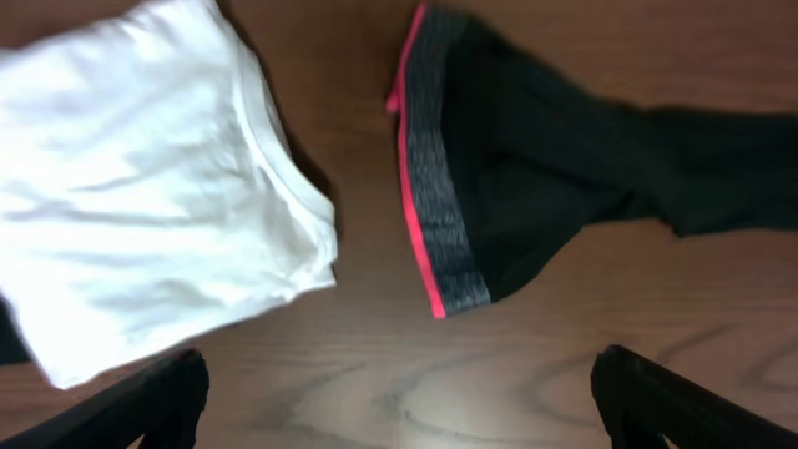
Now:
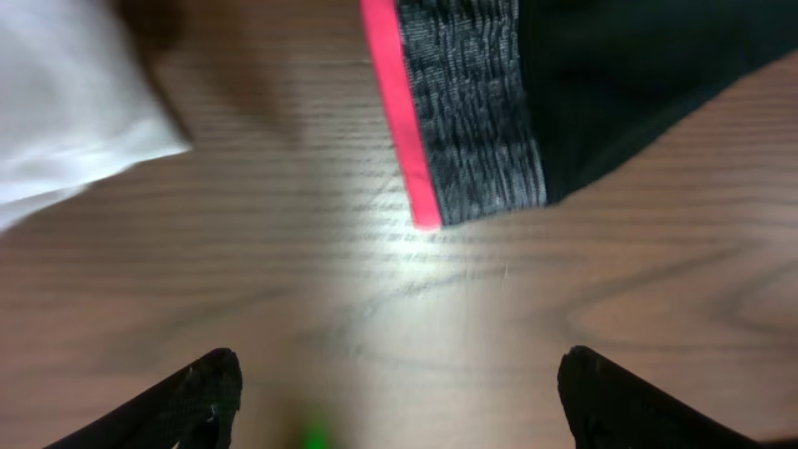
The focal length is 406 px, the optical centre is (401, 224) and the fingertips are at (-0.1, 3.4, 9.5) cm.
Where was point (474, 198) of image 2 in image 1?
[457, 297]
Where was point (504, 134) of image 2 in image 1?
[466, 268]
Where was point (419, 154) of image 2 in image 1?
[432, 279]
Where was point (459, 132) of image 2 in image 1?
[448, 269]
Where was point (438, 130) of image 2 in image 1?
[439, 269]
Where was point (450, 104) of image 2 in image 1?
[442, 258]
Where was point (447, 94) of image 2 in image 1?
[441, 254]
